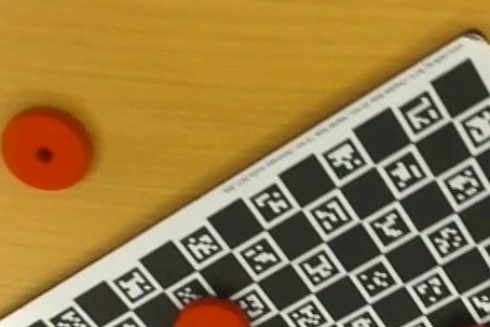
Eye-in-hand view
[request] Reading the photo left to right like a line of English text, do you come to the black-and-white checkerboard at column 361, row 233 after or before the photo's centre?
[reply] after
[request] Would panning the wrist camera slightly left bring the orange disc nearer the image centre?
[reply] yes
[request] In photo terms, if a rope tied to the black-and-white checkerboard at column 361, row 233 is pulled leftwards, does the black-and-white checkerboard at column 361, row 233 move away from the centre or toward the centre?
[reply] toward the centre
[request] If this photo were cropped to just its right half, would most of the orange disc survive the crop?
[reply] no
